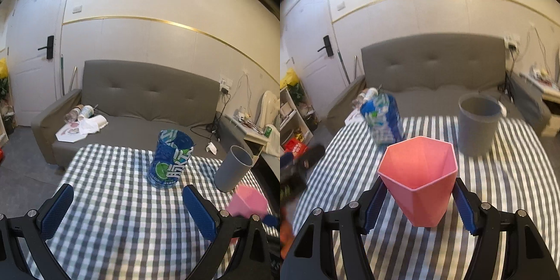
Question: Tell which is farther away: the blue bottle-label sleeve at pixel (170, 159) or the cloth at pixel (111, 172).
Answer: The cloth.

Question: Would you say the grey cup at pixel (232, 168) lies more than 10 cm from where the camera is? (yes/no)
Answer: Yes.

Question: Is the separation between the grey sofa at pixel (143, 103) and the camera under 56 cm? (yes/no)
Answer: No.

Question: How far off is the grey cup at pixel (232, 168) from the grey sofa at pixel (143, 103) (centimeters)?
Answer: Roughly 86.2 cm.

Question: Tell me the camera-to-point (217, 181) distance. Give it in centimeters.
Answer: Roughly 27.6 cm.

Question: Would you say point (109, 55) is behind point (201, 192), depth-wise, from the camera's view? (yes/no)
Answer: Yes.

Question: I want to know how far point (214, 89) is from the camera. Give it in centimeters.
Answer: Roughly 94.6 cm.

